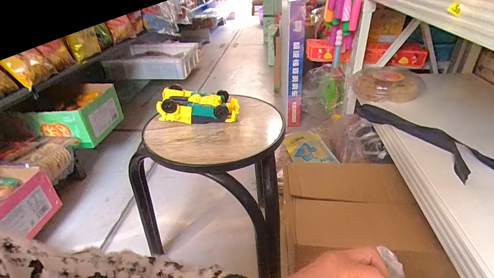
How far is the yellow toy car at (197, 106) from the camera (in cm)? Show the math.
Edge pixels: (157, 102), (239, 110)
True size: about 16.9 cm
Size in the image = sqrt((239 - 157)^2 + (110 - 102)^2) = 82 px
Focal length: about 270 px
Depth = focal length * true size / size in the image = 270 * 16.9 / 82 = 55.6 cm
